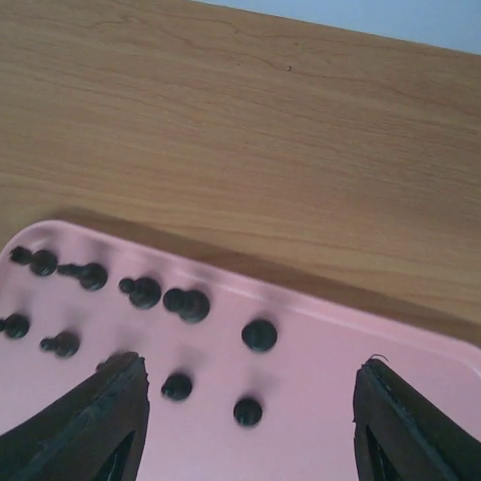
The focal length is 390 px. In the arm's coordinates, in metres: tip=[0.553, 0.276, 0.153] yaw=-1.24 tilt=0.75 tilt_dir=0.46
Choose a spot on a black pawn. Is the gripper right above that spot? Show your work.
Black pawn: at (248, 411)
Spot straight below the gripper: (283, 368)
Error right in the image ≈ -0.018 m
Error up in the image ≈ -0.021 m
Image right, in the arm's axes = (cos(yaw), sin(yaw)) = (cos(-1.24), sin(-1.24)) = (0.325, -0.946)
Image up, in the arm's axes = (-sin(yaw), cos(yaw)) = (0.946, 0.325)
Move = error right × image right + error up × image up = -0.018 × (0.325, -0.946) + (-0.021) × (0.946, 0.325) = (-0.026, 0.010) m
Target = tip + move = (0.553, 0.276) + (-0.026, 0.010) = (0.527, 0.286) m
Length of the move = √((-0.026)² + 0.010²) = 0.028 m
Lined up (within 0.02 m)? 0.028 ≥ 0.02, so no
